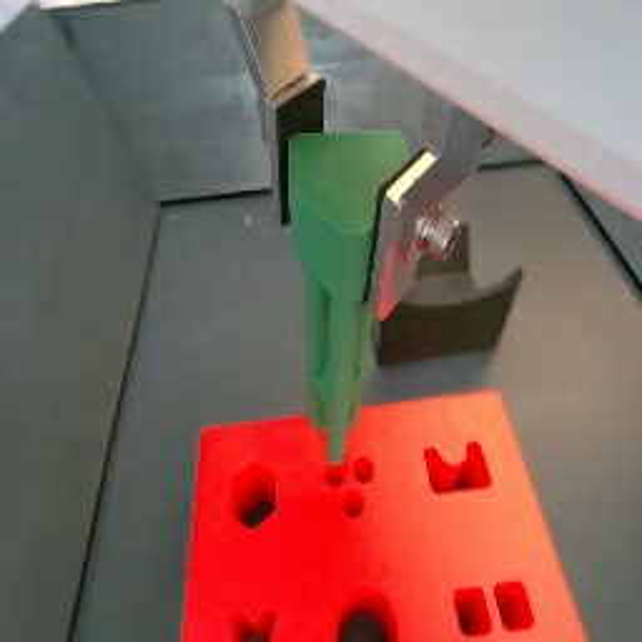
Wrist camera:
Operator: Point (610,482) or point (357,96): which one is farther away from the camera? Reply in plain English.
Robot: Of point (610,482) and point (357,96), the camera is farther from point (357,96).
Operator: what's the real distance point (530,412) to point (357,96)
Reply in plain English.
Robot: The direct distance between point (530,412) and point (357,96) works out to 34.9 cm.
Operator: Is point (141,234) out past 19 cm from the camera?
Robot: Yes
Operator: What is the distance between the camera and point (417,615)? Reply in plain English.
Robot: Point (417,615) sits 22.6 cm from the camera.
Operator: Is point (154,26) farther from the camera than point (530,412), or is it the other way around? Reply in plain English.
Robot: Of point (154,26) and point (530,412), the more remote from the camera is point (154,26).
Operator: Need depth of point (239,575) from the camera. Reply in plain English.
Robot: The scene depth at point (239,575) is 24.2 cm.
